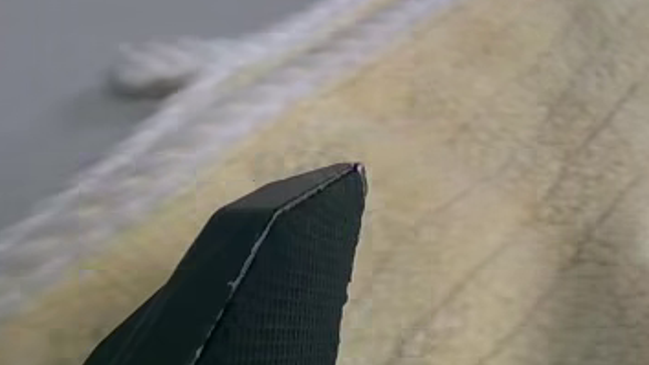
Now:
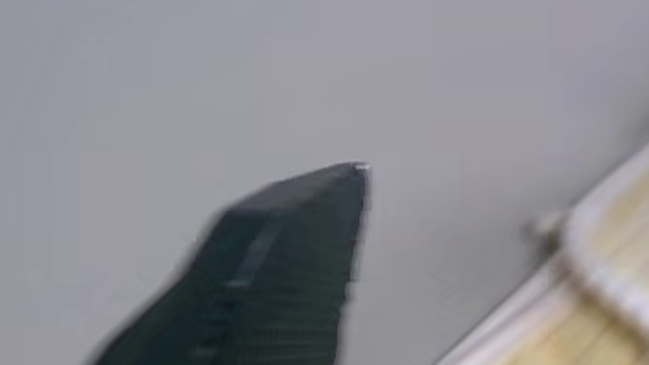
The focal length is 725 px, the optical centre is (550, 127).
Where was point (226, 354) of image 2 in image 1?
on the gripper
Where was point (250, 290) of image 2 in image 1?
on the gripper
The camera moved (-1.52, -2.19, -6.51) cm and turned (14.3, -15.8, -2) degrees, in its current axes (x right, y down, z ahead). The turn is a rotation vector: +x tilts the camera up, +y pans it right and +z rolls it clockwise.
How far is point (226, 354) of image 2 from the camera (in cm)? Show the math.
Same point in image 1: it moves with the camera, so can't triangulate
Estimated depth ≈ 6.1 cm
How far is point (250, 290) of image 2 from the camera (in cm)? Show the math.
Same point in image 1: it moves with the camera, so can't triangulate
Estimated depth ≈ 6.6 cm
